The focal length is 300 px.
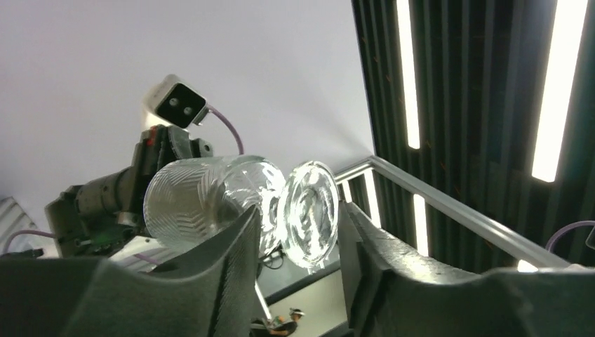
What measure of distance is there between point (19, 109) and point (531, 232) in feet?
7.809

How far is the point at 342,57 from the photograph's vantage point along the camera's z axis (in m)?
0.852

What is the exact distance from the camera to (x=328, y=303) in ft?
14.768

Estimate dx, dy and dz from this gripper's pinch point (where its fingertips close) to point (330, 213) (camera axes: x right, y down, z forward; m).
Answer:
(0.015, 0.005, 0.017)

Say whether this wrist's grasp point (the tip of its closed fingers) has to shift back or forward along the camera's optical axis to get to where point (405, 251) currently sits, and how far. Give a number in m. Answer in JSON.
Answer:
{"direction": "back", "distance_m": 0.063}

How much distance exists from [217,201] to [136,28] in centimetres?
65.4

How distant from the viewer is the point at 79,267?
3.4cm

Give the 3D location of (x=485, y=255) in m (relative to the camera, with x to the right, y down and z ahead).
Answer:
(1.386, 0.659, 2.269)

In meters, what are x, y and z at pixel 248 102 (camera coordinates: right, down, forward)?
(-0.142, -0.174, 0.804)

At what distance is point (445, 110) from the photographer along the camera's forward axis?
2.062 meters

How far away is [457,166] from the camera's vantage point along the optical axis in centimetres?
216.7

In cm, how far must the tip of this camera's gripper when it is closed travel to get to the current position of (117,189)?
22.3

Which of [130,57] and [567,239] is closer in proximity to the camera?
[130,57]

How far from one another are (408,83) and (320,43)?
159.8 centimetres

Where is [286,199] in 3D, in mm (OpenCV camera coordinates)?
(-8, 15, 154)

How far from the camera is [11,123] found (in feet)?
2.086

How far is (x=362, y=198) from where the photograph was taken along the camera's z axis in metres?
3.858

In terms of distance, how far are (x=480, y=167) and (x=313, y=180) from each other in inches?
84.30

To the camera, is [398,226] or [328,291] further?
[328,291]

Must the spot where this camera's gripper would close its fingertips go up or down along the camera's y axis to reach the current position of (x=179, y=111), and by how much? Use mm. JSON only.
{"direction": "up", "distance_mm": 78}

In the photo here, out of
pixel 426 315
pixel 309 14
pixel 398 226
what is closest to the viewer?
pixel 426 315

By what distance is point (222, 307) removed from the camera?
0.070 m

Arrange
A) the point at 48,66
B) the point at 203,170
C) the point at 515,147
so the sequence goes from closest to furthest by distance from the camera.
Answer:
1. the point at 203,170
2. the point at 48,66
3. the point at 515,147

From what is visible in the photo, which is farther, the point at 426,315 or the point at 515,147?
the point at 515,147

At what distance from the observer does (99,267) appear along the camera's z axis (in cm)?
3.5

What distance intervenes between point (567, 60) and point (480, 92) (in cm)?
52.8

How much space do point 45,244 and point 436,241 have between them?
111.94 inches
